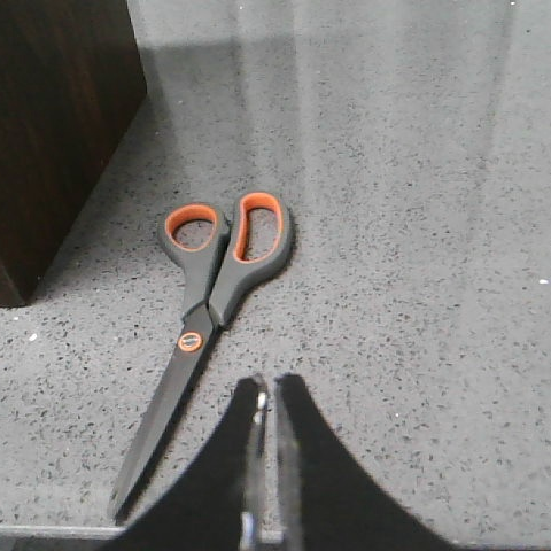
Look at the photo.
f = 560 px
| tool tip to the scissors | 7.3 inches |
